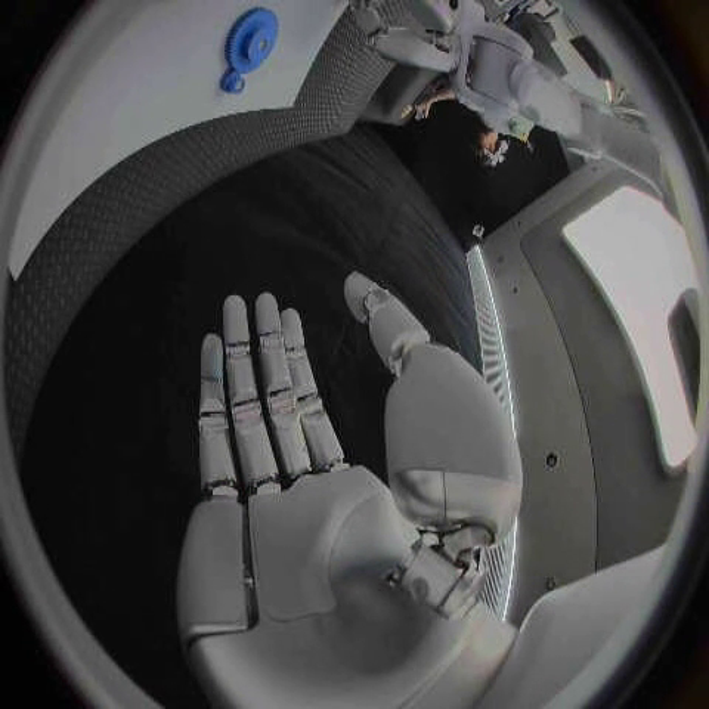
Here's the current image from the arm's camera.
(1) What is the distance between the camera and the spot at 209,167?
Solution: 0.173 m
